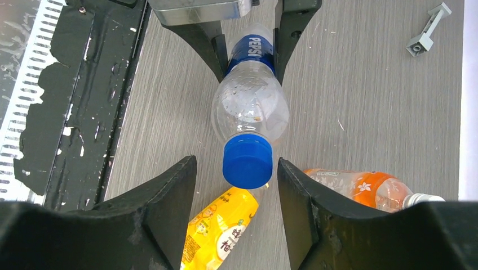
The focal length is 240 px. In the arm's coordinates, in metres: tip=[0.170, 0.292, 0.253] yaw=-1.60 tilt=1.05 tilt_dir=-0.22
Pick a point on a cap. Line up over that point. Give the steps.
Cap: pixel (248, 148)
Going straight down, the gripper lands at: (235, 163)
Gap right in the picture ≈ 0.004 m
Gap up in the picture ≈ 0.008 m
Picture right, in the arm's axes = (cos(yaw), sin(yaw)) = (cos(-1.60), sin(-1.60)) = (-0.029, -1.000)
Picture up, in the arm's axes = (-sin(yaw), cos(yaw)) = (1.000, -0.029)
Move = gap right × picture right + gap up × picture up = 0.004 × (-0.029, -1.000) + 0.008 × (1.000, -0.029) = (0.008, -0.004) m
Goal = tip + move = (0.170, 0.292) + (0.008, -0.004) = (0.178, 0.288) m
Distance to move = √(0.008² + (-0.004)²) = 0.009 m
Lined up to begin with (within 0.02 m)? 0.009 < 0.02, so yes
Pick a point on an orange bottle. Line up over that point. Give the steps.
Orange bottle: pixel (374, 188)
Going straight down, the gripper lands at: (235, 163)
Gap right in the picture ≈ 0.176 m
Gap up in the picture ≈ -0.025 m
Picture right, in the arm's axes = (cos(yaw), sin(yaw)) = (cos(-1.60), sin(-1.60)) = (-0.029, -1.000)
Picture up, in the arm's axes = (-sin(yaw), cos(yaw)) = (1.000, -0.029)
Move = gap right × picture right + gap up × picture up = 0.176 × (-0.029, -1.000) + (-0.025) × (1.000, -0.029) = (-0.030, -0.175) m
Goal = tip + move = (0.170, 0.292) + (-0.030, -0.175) = (0.140, 0.117) m
Distance to move = √((-0.030)² + (-0.175)²) = 0.178 m
Lined up to begin with (within 0.02 m)? 0.178 ≥ 0.02, so no
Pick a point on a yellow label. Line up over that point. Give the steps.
Yellow label: pixel (216, 228)
Going straight down, the gripper lands at: (235, 163)
Gap right in the picture ≈ 0.032 m, ignoring height (the point only appears left of the landing spot because of the viewpoint)
Gap up in the picture ≈ -0.082 m
Picture right, in the arm's axes = (cos(yaw), sin(yaw)) = (cos(-1.60), sin(-1.60)) = (-0.029, -1.000)
Picture up, in the arm's axes = (-sin(yaw), cos(yaw)) = (1.000, -0.029)
Move = gap right × picture right + gap up × picture up = 0.032 × (-0.029, -1.000) + (-0.082) × (1.000, -0.029) = (-0.083, -0.030) m
Goal = tip + move = (0.170, 0.292) + (-0.083, -0.030) = (0.087, 0.262) m
Distance to move = √((-0.083)² + (-0.030)²) = 0.088 m
Lined up to begin with (within 0.02 m)? 0.088 ≥ 0.02, so no
